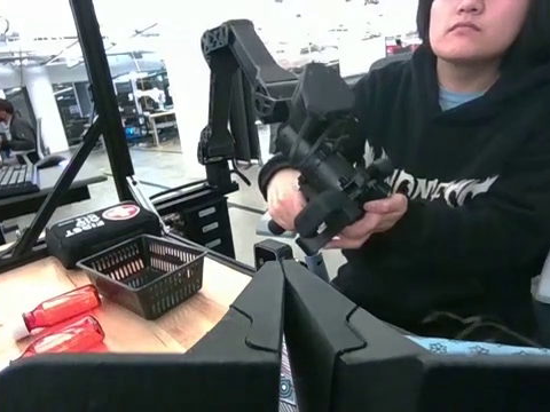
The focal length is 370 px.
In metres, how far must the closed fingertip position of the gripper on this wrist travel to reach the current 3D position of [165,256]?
0.48

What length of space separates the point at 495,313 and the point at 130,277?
0.53 m

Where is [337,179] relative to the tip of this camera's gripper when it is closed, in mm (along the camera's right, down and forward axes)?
(53, -44, 231)

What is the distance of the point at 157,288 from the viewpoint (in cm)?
43.3

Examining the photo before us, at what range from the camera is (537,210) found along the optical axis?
0.48 metres

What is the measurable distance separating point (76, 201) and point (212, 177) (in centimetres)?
39.3

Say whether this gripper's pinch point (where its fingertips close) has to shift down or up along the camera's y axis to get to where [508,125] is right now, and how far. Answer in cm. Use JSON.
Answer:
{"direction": "up", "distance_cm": 12.5}

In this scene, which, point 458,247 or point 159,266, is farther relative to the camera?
point 159,266

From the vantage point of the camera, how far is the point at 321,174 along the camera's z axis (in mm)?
348

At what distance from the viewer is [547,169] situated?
487 mm

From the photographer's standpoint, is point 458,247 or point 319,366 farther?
point 458,247

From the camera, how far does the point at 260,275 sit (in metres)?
0.09

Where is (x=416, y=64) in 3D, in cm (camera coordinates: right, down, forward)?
(20.7, -20.8, 56.1)

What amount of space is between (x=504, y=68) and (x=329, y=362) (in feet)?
1.88

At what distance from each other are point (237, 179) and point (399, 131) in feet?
1.70

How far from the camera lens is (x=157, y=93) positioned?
3.86 m

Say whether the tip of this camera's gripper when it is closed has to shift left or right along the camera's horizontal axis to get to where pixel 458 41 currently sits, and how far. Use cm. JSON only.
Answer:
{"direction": "right", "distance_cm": 23.0}

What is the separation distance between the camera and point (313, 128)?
0.35 m

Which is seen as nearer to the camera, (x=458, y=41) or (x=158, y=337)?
(x=158, y=337)

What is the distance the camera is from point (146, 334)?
1.337 ft

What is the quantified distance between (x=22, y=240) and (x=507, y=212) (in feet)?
2.58

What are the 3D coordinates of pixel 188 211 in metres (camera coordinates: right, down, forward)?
(-0.213, 0.013, 0.895)

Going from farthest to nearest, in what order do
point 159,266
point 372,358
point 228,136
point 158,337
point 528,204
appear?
point 228,136
point 159,266
point 528,204
point 158,337
point 372,358

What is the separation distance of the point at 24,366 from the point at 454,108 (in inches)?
22.87

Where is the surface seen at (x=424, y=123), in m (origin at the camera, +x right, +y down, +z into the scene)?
(0.214, -0.120, 0.550)

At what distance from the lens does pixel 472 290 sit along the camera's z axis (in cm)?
52.4

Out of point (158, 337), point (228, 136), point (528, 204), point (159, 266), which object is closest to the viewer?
point (158, 337)
